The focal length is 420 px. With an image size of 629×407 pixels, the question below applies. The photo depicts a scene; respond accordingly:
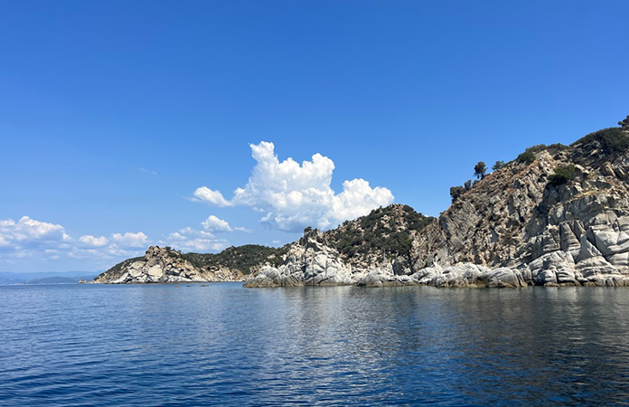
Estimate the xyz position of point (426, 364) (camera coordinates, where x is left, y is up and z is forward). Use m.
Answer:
(-6.63, -9.58, 24.78)

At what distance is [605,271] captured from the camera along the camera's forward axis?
254 feet

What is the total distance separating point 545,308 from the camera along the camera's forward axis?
46812 mm

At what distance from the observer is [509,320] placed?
130 feet

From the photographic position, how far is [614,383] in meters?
19.6

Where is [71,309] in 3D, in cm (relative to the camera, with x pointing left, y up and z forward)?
(4018, -1758, 6912)

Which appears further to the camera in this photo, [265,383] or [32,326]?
[32,326]

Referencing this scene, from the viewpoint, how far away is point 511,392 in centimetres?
1908

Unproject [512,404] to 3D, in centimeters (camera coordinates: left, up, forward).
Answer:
(-830, -841, 1747)

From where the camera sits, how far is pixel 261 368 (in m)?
24.9

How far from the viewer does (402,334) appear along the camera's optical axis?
35719mm

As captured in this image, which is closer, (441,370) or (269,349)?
(441,370)

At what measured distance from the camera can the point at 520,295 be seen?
2603 inches

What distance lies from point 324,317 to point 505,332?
22.0 metres

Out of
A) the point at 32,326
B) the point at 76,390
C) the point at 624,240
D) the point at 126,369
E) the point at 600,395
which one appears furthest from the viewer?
the point at 624,240

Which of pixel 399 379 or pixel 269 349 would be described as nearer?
pixel 399 379

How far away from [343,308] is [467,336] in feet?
91.6

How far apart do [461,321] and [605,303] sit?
2183 cm

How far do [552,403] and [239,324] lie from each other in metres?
33.5

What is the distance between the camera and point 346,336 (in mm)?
36062

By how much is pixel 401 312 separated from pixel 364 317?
552 centimetres

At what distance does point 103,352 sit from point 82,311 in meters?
39.8

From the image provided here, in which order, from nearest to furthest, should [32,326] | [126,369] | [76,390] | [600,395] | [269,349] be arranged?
1. [600,395]
2. [76,390]
3. [126,369]
4. [269,349]
5. [32,326]
